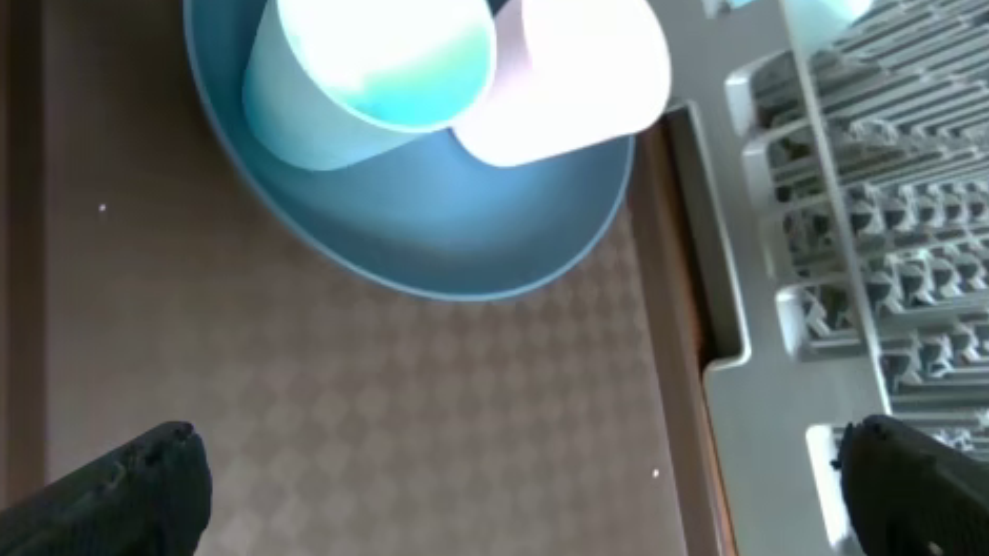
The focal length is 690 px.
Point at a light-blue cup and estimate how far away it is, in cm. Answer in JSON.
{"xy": [373, 57], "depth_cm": 27.8}
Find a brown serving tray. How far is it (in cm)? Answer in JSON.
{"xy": [457, 445], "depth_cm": 29.3}
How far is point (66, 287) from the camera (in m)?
0.224
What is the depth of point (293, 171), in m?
0.273
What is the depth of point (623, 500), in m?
0.337
